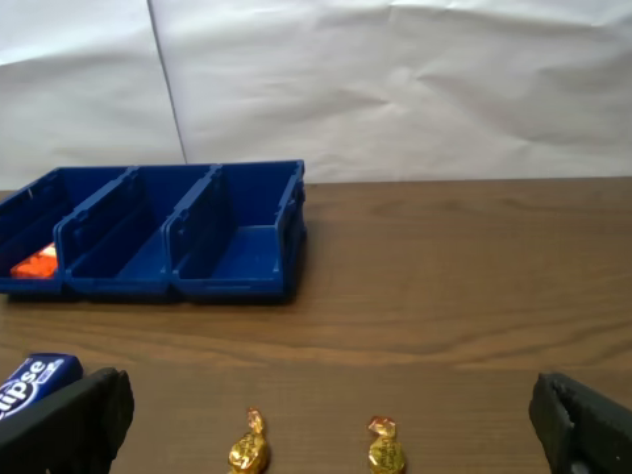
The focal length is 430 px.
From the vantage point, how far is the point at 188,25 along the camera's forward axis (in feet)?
1.73

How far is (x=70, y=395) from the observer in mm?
81

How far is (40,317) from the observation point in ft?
1.33

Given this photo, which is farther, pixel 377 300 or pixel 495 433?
pixel 377 300

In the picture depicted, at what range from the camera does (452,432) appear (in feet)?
0.88

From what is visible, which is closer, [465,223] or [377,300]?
[377,300]

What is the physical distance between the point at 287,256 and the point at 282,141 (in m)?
0.24

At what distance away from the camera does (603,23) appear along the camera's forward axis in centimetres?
47.3

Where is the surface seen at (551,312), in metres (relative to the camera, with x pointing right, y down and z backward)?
(0.198, 0.064, -0.353)

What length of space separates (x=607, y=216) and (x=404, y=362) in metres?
0.34

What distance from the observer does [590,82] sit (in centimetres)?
50.5

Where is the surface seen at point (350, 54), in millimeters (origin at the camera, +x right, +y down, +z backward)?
(43, -219, -519)

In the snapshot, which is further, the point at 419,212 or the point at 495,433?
the point at 419,212

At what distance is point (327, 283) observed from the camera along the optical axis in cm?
41.6

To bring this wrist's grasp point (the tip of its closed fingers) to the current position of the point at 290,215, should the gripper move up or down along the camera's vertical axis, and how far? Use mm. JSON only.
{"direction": "up", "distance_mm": 51}

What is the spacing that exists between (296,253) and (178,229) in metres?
0.11

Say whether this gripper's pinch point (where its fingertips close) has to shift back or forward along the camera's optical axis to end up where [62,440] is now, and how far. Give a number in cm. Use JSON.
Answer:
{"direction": "back", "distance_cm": 2.5}

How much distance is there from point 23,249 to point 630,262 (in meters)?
0.61

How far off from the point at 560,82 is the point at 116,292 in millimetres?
543

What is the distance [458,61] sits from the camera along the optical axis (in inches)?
20.00

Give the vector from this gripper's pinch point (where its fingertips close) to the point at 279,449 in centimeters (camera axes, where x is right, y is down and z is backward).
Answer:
(-2.7, 10.2, -17.0)

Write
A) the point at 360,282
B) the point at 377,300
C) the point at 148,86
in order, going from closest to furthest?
the point at 377,300, the point at 360,282, the point at 148,86

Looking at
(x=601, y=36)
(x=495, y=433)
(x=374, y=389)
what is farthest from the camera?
(x=601, y=36)

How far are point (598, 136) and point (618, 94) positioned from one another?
0.176ft

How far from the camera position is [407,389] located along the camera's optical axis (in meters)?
0.30

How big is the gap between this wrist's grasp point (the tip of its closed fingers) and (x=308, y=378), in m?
0.23

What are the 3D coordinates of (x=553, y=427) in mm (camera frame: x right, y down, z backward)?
(50, 40, -87)
